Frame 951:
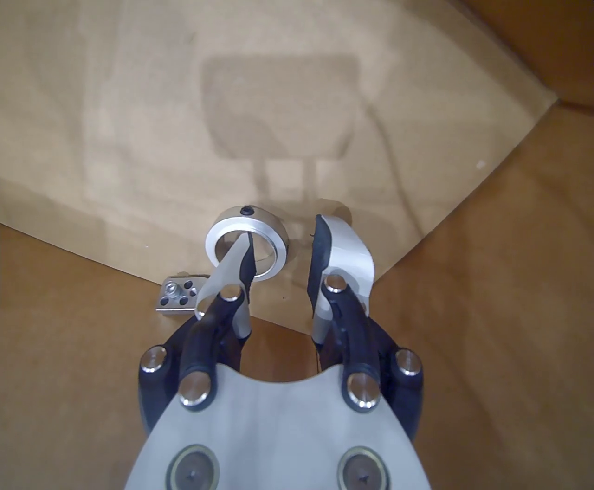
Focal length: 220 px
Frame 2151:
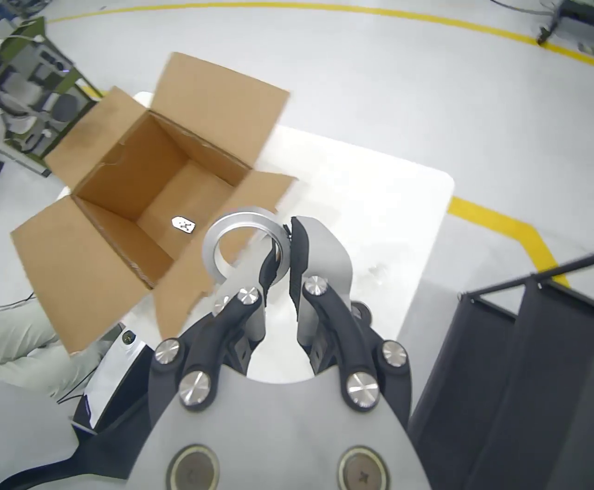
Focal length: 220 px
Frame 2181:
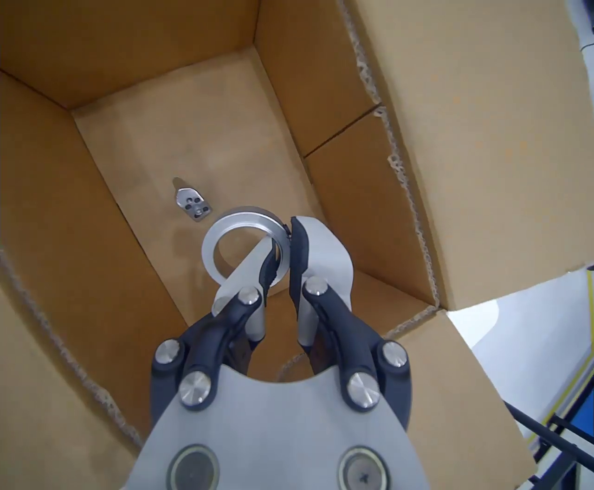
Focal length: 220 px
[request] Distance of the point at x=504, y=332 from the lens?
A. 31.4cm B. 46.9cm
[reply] B.
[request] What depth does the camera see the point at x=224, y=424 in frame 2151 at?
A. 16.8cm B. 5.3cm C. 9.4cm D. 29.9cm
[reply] B.
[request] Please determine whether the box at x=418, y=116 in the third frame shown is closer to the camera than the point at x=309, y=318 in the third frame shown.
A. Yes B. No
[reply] B.
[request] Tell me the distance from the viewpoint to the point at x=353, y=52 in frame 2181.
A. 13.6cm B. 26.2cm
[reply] A.
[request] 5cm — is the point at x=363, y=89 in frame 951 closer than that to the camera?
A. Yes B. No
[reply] B.
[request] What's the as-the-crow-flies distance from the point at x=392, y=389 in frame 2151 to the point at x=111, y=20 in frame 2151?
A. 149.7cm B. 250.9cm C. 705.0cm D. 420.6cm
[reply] D.
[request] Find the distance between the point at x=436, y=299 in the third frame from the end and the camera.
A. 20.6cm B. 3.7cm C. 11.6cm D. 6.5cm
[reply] C.
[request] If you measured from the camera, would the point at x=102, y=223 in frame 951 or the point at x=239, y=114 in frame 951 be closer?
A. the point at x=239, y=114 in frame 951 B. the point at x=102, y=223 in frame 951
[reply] A.
